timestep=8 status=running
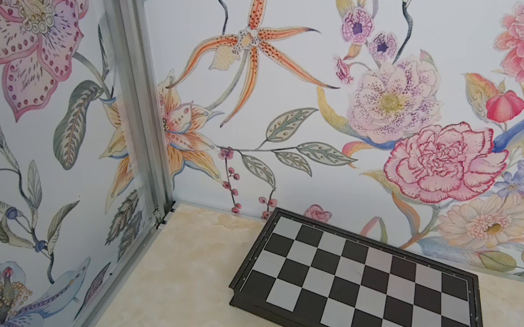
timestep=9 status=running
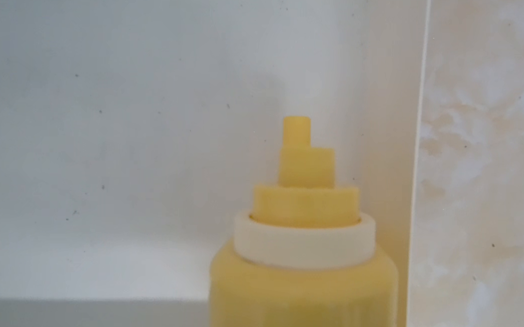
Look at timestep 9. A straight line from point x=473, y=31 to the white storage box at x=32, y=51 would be 7 inches long.
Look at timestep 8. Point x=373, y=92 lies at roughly 17 inches from the camera.
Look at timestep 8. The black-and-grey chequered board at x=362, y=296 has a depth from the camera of 16 inches.
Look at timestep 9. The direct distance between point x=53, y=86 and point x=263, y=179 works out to 4 inches.
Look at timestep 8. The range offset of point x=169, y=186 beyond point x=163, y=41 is 5 inches.
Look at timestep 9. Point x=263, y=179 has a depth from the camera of 6 inches.
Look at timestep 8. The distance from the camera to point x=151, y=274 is 19 inches.
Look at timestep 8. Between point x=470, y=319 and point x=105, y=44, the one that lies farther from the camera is point x=105, y=44.
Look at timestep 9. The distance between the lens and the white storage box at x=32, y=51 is 6 inches.
